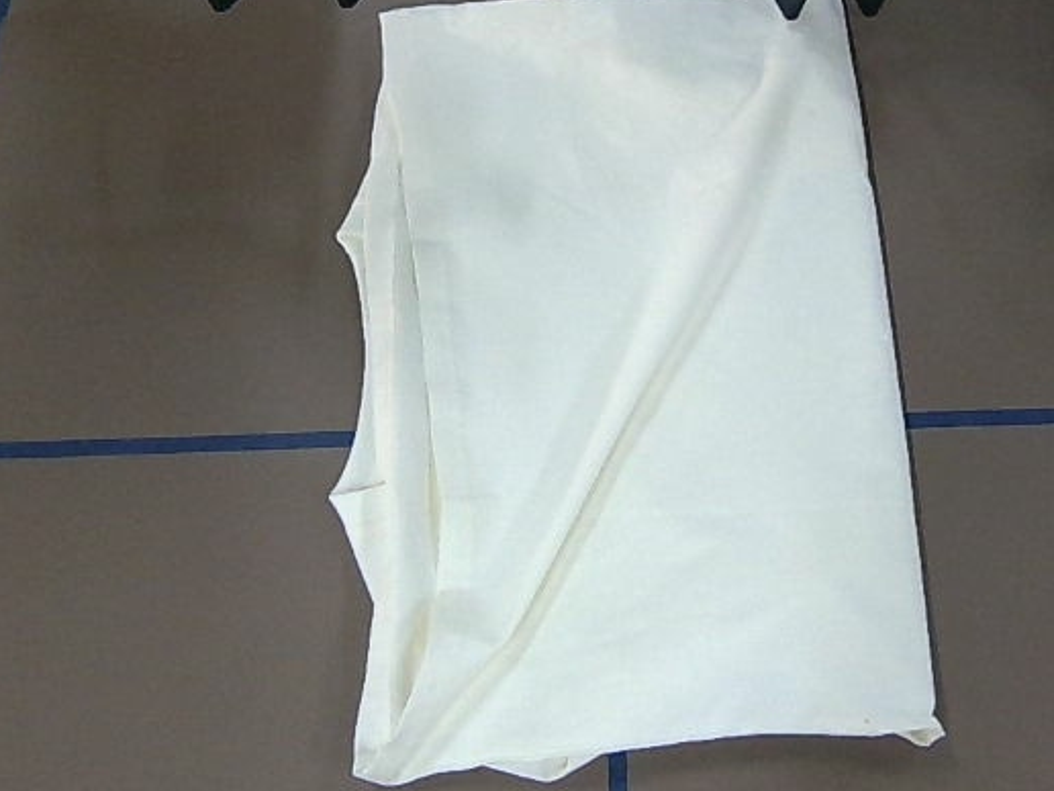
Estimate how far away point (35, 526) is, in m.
0.794
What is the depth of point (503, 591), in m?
0.779
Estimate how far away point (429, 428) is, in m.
0.815
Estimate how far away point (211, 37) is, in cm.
93.2
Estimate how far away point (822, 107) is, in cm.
90.7
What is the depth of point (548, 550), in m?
0.786
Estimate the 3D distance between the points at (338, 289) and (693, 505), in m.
0.257
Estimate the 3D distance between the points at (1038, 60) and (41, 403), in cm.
66.8
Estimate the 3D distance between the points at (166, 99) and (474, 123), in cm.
20.3
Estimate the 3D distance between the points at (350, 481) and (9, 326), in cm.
23.4
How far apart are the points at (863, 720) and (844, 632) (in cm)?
4.6
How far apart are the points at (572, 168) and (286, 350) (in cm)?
20.7
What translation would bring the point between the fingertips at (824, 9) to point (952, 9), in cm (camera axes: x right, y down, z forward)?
9.1, -0.5, 2.7
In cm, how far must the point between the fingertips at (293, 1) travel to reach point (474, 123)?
15.1
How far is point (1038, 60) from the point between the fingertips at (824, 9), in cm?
15.2
